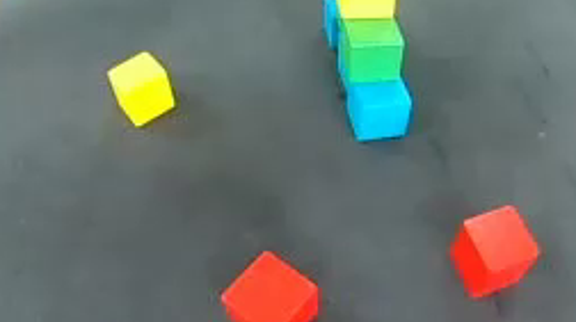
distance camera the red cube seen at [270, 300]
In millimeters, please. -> roughly 198 millimeters
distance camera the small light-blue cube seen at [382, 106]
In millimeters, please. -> roughly 271 millimeters
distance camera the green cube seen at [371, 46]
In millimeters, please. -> roughly 256 millimeters
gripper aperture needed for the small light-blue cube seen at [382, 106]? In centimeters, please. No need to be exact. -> roughly 4 centimeters
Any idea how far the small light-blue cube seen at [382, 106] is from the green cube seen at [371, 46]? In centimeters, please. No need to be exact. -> roughly 4 centimeters
